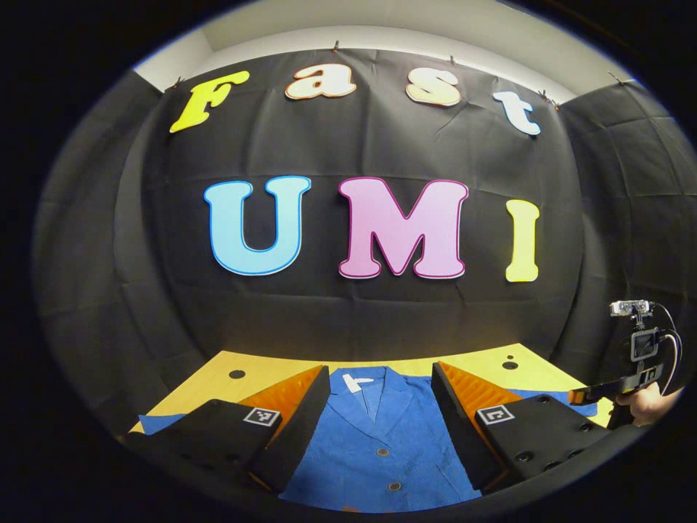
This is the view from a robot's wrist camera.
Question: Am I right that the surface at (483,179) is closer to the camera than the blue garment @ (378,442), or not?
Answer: no

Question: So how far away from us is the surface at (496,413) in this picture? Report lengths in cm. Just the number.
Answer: 6.0

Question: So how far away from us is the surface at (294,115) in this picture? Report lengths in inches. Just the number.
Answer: 22.6

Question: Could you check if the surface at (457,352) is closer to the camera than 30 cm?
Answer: no

